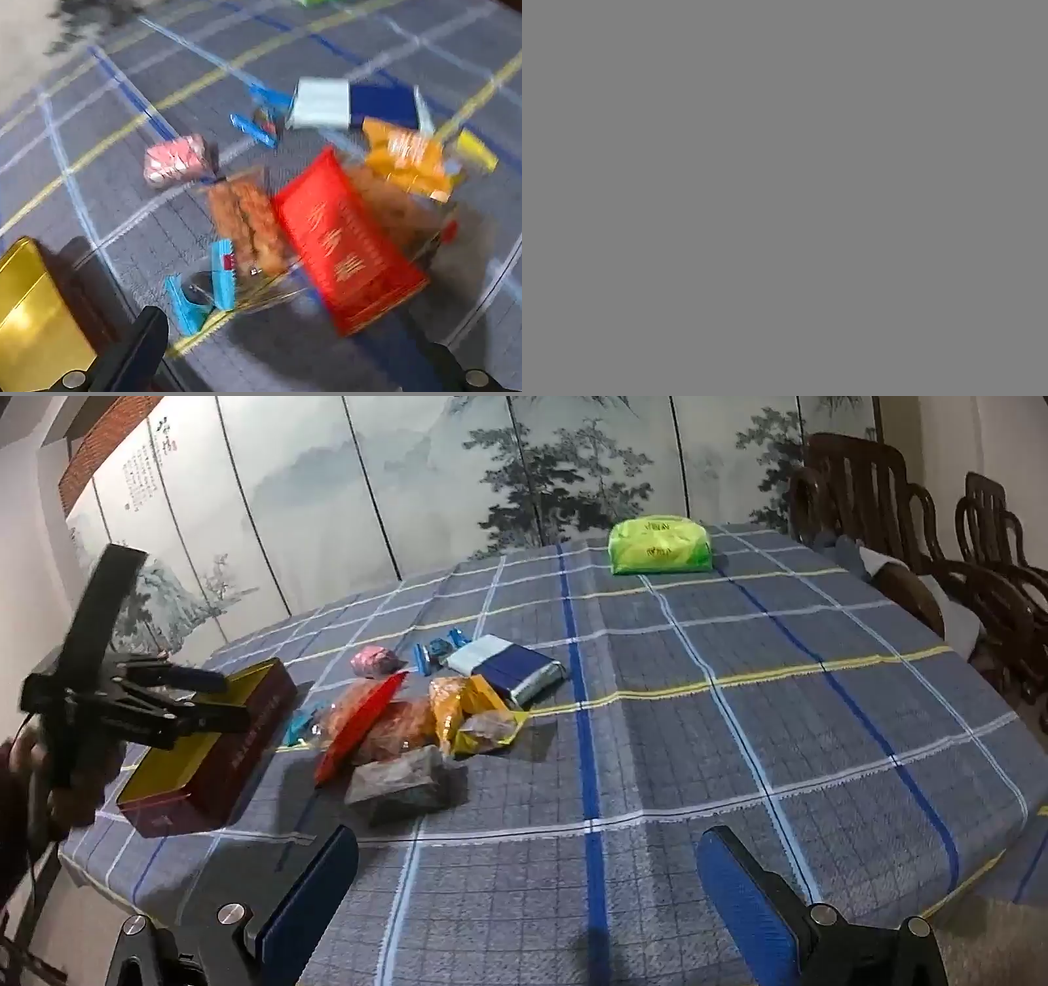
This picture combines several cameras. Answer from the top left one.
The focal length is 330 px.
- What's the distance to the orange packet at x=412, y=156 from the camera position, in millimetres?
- 217 mm
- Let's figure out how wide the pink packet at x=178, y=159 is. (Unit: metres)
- 0.034 m
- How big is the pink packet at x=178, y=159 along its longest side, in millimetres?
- 54 mm
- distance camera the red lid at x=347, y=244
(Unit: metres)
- 0.191 m
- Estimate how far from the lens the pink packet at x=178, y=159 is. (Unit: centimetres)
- 24.5 cm
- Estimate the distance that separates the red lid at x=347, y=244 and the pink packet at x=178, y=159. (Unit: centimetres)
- 14.2 cm
